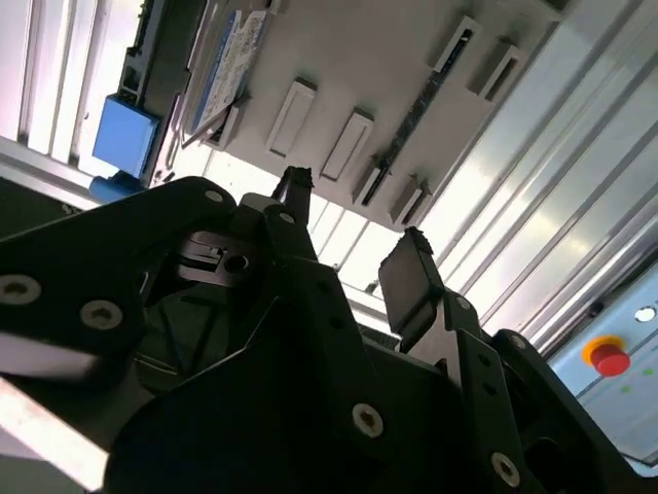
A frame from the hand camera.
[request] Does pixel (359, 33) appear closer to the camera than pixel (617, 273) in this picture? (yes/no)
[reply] yes
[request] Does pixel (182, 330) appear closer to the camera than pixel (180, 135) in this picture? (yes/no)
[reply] no
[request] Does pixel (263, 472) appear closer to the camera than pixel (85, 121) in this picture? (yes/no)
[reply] yes
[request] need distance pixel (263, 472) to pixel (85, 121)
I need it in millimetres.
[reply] 340
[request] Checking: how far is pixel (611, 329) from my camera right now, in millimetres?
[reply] 365
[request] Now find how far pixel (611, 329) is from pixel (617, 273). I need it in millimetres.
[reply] 53
